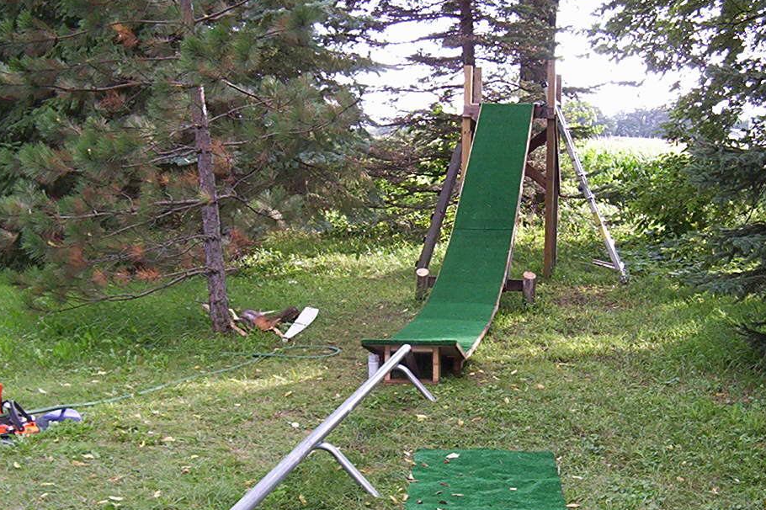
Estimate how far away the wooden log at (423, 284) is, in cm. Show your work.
Endpoints: (423, 267), (422, 300)
True size ≈ 31.0 cm
Apparent size = √((423 - 422)² + (300 - 267)²) = 33 px
Focal length ≈ 1130 px
Distance = focal length · true size / apparent size = 1130 · 31.0 / 33 = 1061.5 cm
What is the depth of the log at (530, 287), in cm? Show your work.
Endpoints: (529, 271), (528, 304)
True size ≈ 30.7 cm
Apparent size = √((529 - 528)² + (304 - 271)²) = 33 px
Distance = focal length · true size / apparent size = 1130 · 30.7 / 33 = 1051.2 cm
